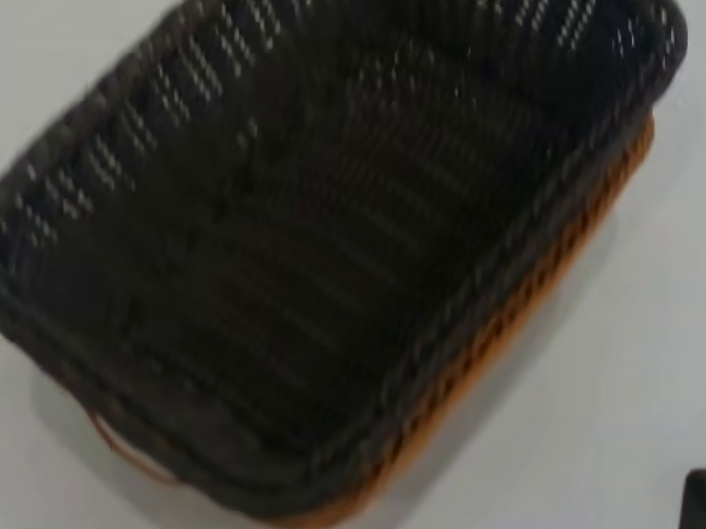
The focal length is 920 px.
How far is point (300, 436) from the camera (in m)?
0.467
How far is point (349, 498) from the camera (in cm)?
37.6
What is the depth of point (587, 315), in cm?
51.4
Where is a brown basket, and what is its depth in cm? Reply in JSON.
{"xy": [424, 417], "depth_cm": 39.6}
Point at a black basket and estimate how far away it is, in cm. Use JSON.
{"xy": [327, 213], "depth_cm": 52.4}
